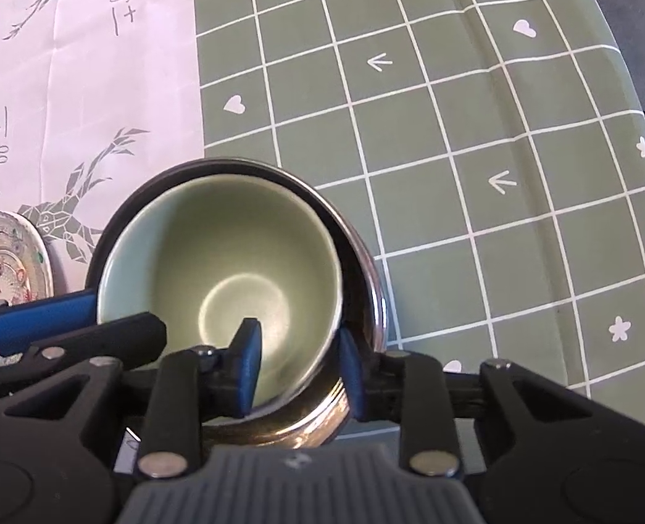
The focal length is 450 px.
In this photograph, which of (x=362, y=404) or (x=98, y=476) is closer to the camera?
(x=98, y=476)

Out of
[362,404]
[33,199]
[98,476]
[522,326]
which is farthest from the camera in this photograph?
[33,199]

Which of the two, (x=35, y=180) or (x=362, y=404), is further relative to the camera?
(x=35, y=180)

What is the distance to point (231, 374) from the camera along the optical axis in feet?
0.317

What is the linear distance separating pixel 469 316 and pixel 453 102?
0.408ft

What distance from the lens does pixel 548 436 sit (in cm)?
6.3

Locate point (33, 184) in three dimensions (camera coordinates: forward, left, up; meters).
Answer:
(0.331, 0.243, 0.061)

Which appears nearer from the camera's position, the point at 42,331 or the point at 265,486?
the point at 265,486

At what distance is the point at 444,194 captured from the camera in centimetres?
25.2

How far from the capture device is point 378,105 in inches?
10.53

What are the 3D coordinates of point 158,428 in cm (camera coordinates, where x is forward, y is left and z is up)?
(6.7, 2.5, -2.7)

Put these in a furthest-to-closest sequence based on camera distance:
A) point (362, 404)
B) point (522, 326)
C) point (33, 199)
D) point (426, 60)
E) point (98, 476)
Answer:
point (33, 199), point (426, 60), point (522, 326), point (362, 404), point (98, 476)

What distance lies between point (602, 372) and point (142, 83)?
366 millimetres

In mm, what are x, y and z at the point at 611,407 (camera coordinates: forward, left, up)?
(213, -162, -85)

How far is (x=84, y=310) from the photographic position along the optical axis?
0.526 feet

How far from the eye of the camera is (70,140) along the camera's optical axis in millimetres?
326

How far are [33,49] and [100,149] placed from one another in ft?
0.583

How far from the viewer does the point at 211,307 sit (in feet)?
0.579

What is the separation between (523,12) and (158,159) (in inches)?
10.57

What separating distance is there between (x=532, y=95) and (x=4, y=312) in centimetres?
28.9

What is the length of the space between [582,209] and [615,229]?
23 millimetres

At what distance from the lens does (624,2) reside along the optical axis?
91.7cm

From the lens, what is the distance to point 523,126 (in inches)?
9.61
